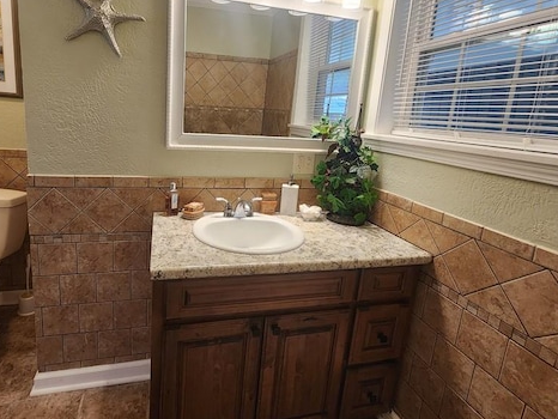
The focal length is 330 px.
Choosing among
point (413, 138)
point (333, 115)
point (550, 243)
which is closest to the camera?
point (550, 243)

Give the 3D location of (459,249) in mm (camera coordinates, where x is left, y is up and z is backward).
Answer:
(-647, -137, -1303)

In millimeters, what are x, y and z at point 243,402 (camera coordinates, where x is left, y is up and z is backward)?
(144, -722, -1306)

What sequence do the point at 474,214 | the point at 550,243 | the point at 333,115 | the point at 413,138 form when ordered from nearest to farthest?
the point at 550,243
the point at 474,214
the point at 413,138
the point at 333,115

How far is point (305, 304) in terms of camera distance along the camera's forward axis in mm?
1279

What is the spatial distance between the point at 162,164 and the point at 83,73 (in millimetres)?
509

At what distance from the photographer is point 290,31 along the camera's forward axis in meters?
1.56

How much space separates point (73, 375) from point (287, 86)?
1.79m

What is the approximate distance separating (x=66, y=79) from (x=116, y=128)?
0.28 metres

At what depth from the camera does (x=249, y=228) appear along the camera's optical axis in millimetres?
1561

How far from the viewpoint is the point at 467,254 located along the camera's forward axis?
4.19 ft

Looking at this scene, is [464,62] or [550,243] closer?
[550,243]

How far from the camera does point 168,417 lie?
1202mm

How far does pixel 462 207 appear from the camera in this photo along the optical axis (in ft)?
4.24

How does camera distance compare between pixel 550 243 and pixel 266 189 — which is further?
pixel 266 189

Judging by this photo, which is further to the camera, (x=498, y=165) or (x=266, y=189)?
(x=266, y=189)

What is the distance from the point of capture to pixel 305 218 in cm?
166

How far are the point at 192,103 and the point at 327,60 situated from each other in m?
0.75

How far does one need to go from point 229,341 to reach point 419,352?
811mm

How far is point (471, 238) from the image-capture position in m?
1.26

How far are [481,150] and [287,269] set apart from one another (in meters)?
0.77

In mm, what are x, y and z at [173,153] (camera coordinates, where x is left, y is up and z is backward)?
(507, 267, -1493)

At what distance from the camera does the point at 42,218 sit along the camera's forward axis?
1375 mm
